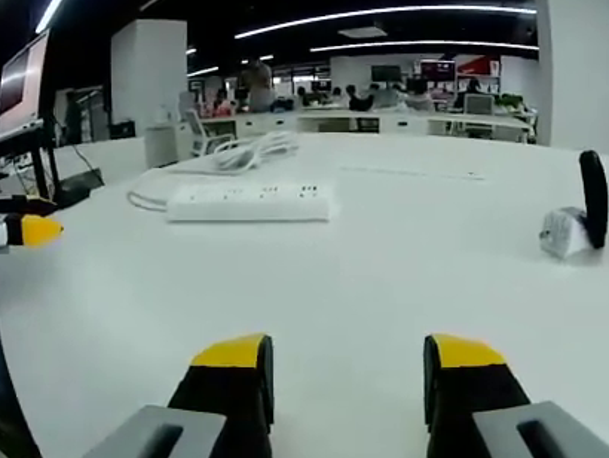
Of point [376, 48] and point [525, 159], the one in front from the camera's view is point [525, 159].
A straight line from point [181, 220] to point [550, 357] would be 375 millimetres long.
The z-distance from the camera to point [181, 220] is 360 millimetres.
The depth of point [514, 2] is 2672 millimetres.
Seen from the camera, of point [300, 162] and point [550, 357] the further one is point [300, 162].
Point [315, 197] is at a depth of 332 millimetres.
